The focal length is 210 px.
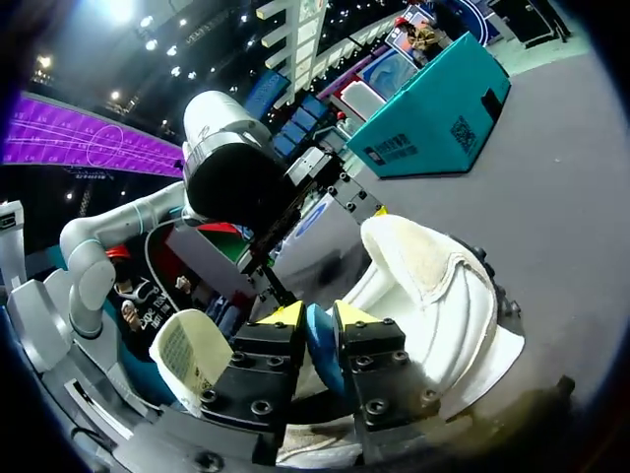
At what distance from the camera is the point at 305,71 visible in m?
6.669

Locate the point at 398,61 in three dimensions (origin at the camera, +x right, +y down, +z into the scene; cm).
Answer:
(298.4, -628.0, 569.2)

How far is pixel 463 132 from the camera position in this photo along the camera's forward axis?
221 mm

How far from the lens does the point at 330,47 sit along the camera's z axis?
240.75 inches

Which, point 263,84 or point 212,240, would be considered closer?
point 212,240

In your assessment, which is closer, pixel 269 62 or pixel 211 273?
pixel 211 273

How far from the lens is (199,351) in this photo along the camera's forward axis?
9.2 centimetres

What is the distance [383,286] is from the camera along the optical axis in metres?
0.115

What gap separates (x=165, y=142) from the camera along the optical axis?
5301mm

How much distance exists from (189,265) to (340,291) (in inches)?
223.63

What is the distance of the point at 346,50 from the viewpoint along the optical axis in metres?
6.501

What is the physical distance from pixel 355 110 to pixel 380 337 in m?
8.307

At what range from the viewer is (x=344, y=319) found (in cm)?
9.1

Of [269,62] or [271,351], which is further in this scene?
[269,62]

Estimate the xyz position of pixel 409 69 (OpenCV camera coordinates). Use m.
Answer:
(3.439, -5.989, 5.741)

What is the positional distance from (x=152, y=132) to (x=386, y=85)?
27.887 ft

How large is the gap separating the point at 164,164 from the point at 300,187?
851.6cm

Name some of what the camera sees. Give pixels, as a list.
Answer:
- insole (320, 347)
